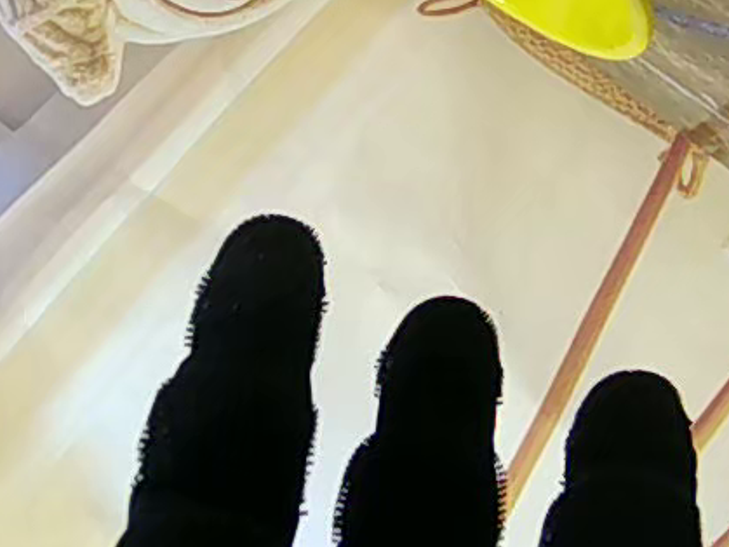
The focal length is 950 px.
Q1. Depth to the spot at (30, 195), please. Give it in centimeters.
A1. 56.5

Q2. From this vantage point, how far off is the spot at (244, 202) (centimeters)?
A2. 58.9

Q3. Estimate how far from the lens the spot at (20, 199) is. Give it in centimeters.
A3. 56.4

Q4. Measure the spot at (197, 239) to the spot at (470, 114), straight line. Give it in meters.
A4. 0.187

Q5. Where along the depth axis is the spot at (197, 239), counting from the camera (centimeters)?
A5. 58.6

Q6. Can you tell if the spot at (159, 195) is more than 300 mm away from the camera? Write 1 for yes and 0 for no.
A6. 1

